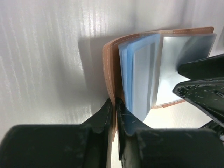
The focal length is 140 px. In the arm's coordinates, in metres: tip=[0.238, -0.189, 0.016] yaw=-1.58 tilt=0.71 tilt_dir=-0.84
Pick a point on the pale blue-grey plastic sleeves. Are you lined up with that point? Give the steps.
Pale blue-grey plastic sleeves: pixel (143, 70)
Spot straight below the gripper: (112, 99)
Error right in the picture ≈ 0.023 m
Error up in the picture ≈ 0.037 m
Picture right, in the arm's axes = (cos(yaw), sin(yaw)) = (cos(-1.58), sin(-1.58)) = (-0.009, -1.000)
Picture up, in the arm's axes = (-sin(yaw), cos(yaw)) = (1.000, -0.009)
Move = error right * picture right + error up * picture up = 0.023 * (-0.009, -1.000) + 0.037 * (1.000, -0.009) = (0.037, -0.023) m
Target = tip + move = (0.238, -0.189) + (0.037, -0.023) = (0.275, -0.212) m
Distance to move = sqrt(0.037^2 + (-0.023)^2) = 0.044 m
Lined up (within 0.02 m)? 0.044 >= 0.02, so no
